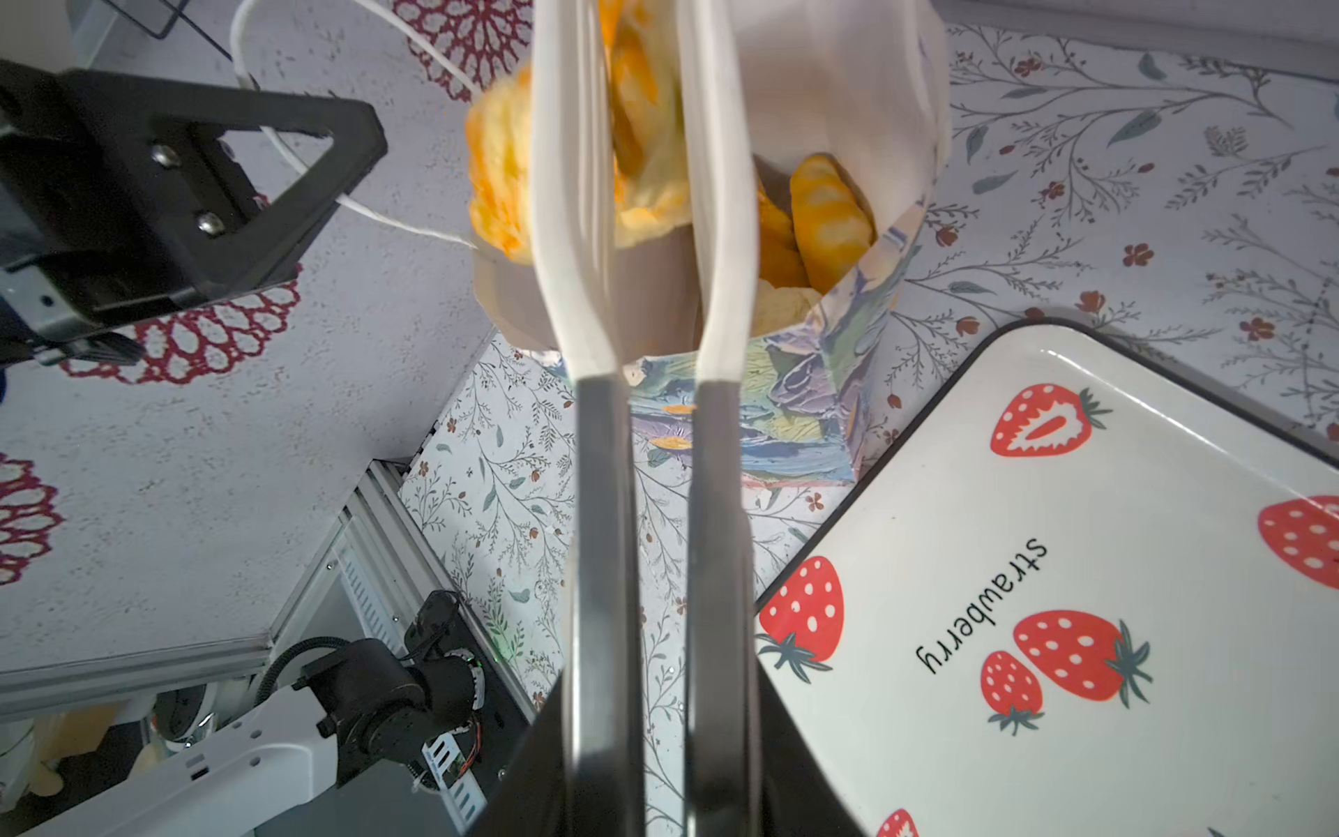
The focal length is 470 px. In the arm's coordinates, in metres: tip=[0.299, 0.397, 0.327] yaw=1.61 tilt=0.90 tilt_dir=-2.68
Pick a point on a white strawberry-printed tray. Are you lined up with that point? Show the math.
White strawberry-printed tray: pixel (1086, 508)
Going straight down, the gripper lands at: (845, 604)
Gap right in the image ~ 0.153 m
Gap up in the image ~ 0.056 m
Image right, in the arm's axes = (cos(yaw), sin(yaw)) = (cos(1.61), sin(1.61)) = (-0.039, 0.999)
Image up, in the arm's axes = (-sin(yaw), cos(yaw)) = (-0.999, -0.039)
Move = gap right * image right + gap up * image up = 0.153 * (-0.039, 0.999) + 0.056 * (-0.999, -0.039) = (-0.062, 0.151) m
Target = tip + move = (0.299, 0.397) + (-0.062, 0.151) = (0.237, 0.548) m
Length of the move = sqrt((-0.062)**2 + 0.151**2) = 0.163 m
Lined up (within 0.02 m)? 0.163 >= 0.02, so no
